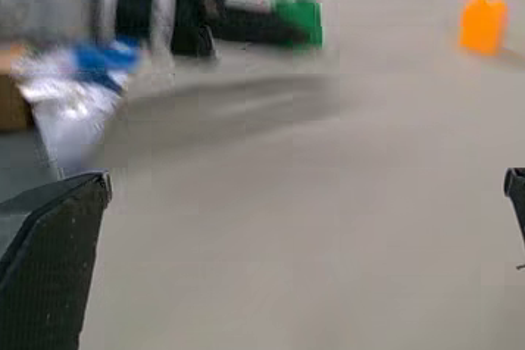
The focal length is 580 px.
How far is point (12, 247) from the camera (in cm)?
6.8
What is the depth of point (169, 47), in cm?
40.8
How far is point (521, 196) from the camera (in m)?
0.101
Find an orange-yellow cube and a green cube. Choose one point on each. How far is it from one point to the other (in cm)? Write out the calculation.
Orange-yellow cube: at (481, 24), depth ≈ 52.7 cm
Green cube: at (299, 24), depth ≈ 43.7 cm
Offset in the image plane ≈ 16.9 cm
Depth offset = 52.7 - 43.7 = 9.0 cm
Distance = √(offset in the image plane² + depth offset²) = √(16.9² + 9.0²) = 19.1 cm
